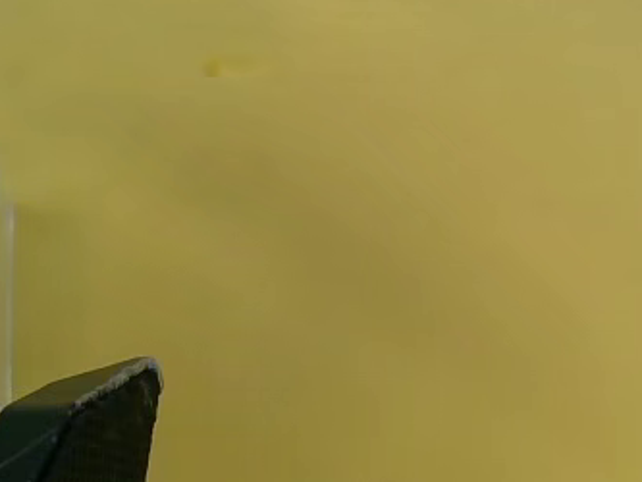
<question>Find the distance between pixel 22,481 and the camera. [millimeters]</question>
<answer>64 millimeters</answer>
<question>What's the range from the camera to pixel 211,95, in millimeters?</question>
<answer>234 millimeters</answer>
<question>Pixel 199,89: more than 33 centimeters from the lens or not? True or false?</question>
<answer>false</answer>
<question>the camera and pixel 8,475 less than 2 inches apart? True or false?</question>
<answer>false</answer>
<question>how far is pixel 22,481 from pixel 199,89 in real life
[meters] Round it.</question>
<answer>0.18 meters</answer>
